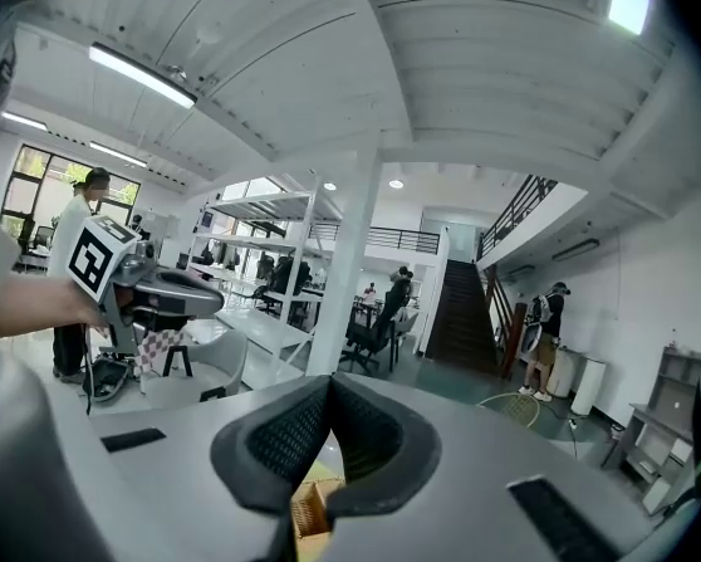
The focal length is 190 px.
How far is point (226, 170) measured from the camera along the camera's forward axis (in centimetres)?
296.5

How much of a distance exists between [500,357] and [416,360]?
5.589 ft

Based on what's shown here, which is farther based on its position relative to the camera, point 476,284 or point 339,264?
point 476,284

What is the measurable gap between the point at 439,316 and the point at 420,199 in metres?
5.588

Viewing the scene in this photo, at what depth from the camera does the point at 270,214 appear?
2157 mm

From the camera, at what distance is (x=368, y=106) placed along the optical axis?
4.751 ft

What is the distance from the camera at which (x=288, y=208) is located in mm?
1815

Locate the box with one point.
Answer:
(308, 511)

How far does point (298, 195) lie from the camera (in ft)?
4.748

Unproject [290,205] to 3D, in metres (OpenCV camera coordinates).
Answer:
(-0.579, -0.746, 1.735)

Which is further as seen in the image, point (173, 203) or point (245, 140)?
point (173, 203)

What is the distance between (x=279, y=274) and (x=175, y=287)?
123.6cm

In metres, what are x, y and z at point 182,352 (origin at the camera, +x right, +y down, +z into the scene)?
(-1.007, 0.442, 0.861)

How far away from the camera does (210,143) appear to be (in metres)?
2.142

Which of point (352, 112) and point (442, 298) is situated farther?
point (442, 298)

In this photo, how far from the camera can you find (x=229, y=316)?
68.56 inches

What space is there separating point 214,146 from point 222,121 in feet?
3.222

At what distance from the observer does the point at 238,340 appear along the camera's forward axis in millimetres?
973
